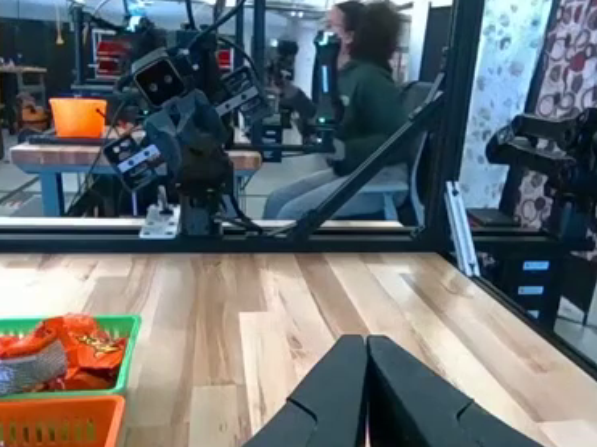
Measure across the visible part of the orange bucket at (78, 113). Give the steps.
Real size ≈ 17.1 cm
Edges: (53, 118), (103, 118)
Apparent size = 103 − 53 = 50 px
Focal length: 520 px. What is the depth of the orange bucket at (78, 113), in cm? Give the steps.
Depth = focal length × real size / apparent size = 520 × 17.1 / 50 = 177.8 cm
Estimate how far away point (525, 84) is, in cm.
350.9
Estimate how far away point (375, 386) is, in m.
0.086
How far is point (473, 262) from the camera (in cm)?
74.1
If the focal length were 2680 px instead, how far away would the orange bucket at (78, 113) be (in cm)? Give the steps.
Depth = focal length × real size / apparent size = 2680 × 17.1 / 50 = 916.6 cm
